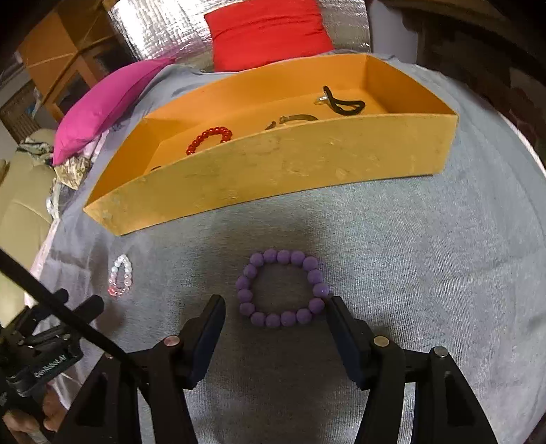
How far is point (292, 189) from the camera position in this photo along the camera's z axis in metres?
0.169

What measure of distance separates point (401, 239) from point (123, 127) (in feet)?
2.121

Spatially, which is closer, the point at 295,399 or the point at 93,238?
the point at 295,399

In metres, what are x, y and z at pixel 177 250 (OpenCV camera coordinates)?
(-0.085, 0.024, 0.176)

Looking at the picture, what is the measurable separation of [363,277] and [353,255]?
1.7cm

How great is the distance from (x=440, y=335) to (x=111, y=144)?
0.706 metres

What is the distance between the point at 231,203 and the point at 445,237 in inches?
6.89

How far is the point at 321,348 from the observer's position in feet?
0.346

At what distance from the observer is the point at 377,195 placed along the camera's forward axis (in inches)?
6.09

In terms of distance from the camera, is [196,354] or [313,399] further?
[313,399]

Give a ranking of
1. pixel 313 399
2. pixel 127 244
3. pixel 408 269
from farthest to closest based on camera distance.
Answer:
pixel 127 244 → pixel 408 269 → pixel 313 399

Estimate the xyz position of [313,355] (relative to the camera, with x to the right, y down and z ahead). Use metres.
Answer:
(0.024, 0.075, 0.104)

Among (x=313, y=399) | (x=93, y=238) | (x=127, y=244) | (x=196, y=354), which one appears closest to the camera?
(x=196, y=354)

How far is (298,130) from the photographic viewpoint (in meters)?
0.124

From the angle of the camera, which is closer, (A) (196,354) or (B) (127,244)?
(A) (196,354)

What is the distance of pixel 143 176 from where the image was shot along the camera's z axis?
0.147 m

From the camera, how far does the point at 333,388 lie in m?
0.090

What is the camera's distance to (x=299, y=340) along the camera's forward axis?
0.366ft

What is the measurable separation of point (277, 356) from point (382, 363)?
0.232 feet

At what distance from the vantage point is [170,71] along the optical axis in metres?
0.453

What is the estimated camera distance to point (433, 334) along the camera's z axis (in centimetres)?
8.9

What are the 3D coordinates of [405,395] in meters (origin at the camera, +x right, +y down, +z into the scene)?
(0.077, 0.096, 0.074)

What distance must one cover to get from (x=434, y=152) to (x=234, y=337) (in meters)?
0.199
